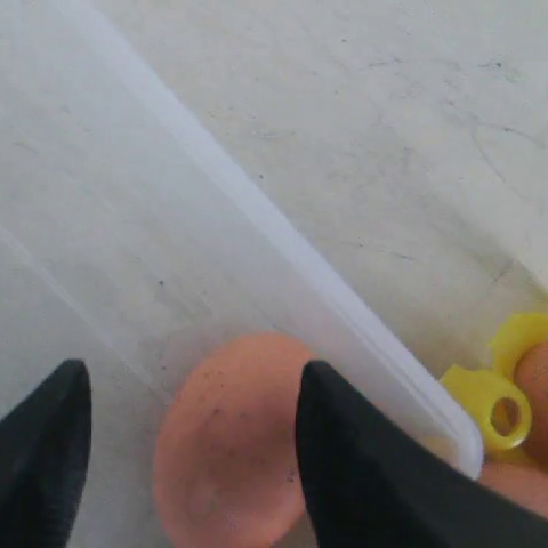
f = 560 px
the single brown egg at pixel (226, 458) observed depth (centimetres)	12.6
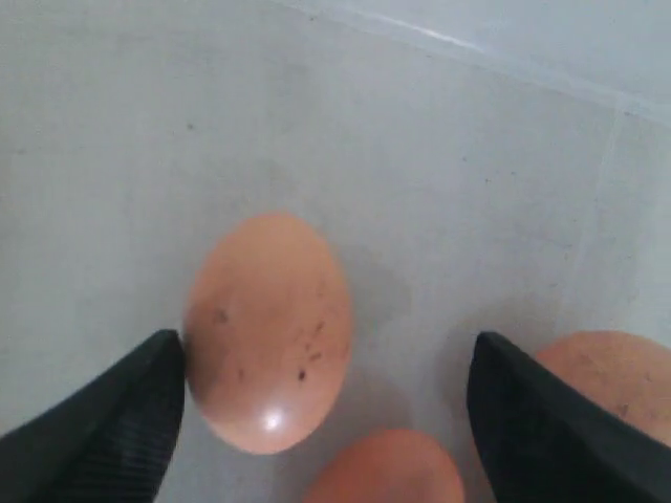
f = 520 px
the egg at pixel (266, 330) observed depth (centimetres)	11.9
